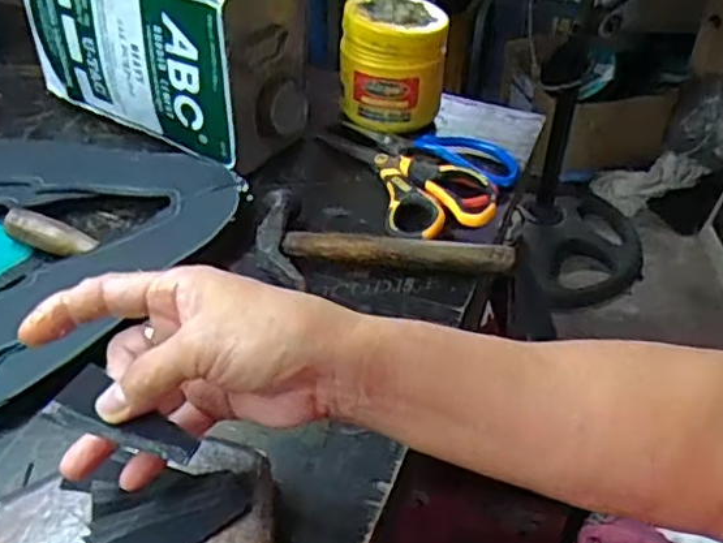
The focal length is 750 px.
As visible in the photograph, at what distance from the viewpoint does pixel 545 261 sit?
5.193 feet

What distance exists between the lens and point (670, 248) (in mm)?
1703

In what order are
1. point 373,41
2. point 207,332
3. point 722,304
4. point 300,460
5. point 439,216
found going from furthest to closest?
1. point 722,304
2. point 373,41
3. point 439,216
4. point 300,460
5. point 207,332

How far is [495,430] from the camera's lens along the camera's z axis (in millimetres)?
336

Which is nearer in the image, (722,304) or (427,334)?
(427,334)

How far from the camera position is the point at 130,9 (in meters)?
0.602

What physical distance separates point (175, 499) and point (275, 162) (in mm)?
355

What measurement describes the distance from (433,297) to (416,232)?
0.200 feet

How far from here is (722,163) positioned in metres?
1.732

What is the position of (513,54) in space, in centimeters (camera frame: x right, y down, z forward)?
(41.1, -58.5, 202.5)

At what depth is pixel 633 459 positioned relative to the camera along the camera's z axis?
33.3 cm

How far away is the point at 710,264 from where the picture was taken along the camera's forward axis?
5.412ft

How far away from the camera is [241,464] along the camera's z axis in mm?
404

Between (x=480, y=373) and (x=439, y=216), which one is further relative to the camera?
(x=439, y=216)

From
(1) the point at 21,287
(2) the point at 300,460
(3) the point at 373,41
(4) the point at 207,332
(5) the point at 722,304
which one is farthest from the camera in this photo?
(5) the point at 722,304

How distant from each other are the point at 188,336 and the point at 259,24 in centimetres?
35.5

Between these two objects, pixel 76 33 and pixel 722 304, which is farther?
pixel 722 304

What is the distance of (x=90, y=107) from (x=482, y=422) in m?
0.527

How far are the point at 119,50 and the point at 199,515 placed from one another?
0.420 meters

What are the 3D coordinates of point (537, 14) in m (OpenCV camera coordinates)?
(0.496, -0.722, 2.119)

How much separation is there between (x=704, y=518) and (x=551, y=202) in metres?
1.517

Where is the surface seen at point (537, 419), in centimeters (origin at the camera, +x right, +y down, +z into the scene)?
(8.0, 6.7, 33.5)

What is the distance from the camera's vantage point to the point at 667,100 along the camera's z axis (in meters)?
1.735
